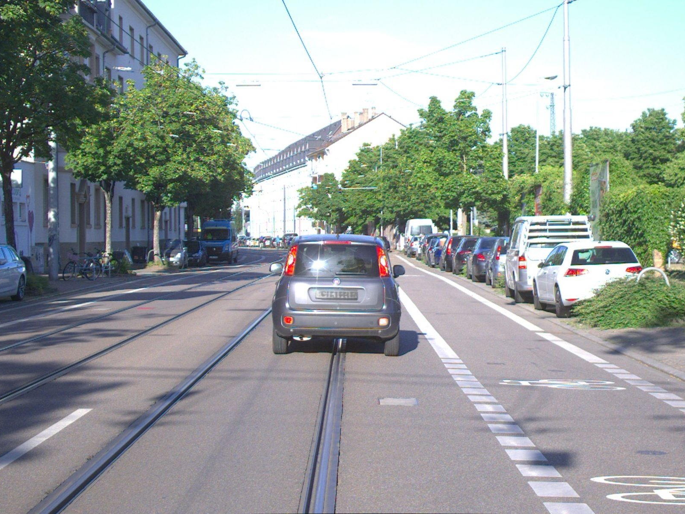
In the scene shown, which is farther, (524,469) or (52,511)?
(524,469)

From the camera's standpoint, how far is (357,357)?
1793 centimetres

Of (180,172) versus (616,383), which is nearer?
(616,383)

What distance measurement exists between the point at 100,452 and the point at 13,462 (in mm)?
705

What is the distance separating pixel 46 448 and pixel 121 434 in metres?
0.88

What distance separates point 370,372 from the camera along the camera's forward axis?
1618cm

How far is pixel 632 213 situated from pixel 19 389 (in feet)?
94.2

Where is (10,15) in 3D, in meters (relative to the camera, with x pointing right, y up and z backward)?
(-7.45, 5.39, -32.98)

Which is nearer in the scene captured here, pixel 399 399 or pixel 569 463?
pixel 569 463

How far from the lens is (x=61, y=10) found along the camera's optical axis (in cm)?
3305

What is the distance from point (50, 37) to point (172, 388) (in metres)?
26.9

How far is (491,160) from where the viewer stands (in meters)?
66.5

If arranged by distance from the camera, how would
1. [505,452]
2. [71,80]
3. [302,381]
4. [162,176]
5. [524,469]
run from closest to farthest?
[524,469] → [505,452] → [302,381] → [71,80] → [162,176]

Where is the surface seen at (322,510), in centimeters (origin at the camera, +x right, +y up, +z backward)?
(-12, -142, -829)

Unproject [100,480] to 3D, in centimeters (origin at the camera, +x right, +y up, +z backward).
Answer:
(-152, -139, -921)

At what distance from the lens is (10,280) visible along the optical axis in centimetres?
3556

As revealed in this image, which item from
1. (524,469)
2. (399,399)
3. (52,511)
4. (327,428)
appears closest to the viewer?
(52,511)

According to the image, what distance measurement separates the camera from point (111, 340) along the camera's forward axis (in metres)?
21.0

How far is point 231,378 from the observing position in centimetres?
1558

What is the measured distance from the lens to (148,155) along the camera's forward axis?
56270 millimetres

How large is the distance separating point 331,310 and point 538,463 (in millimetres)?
7660

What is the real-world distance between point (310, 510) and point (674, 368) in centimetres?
1040

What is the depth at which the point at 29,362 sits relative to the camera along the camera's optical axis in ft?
58.0
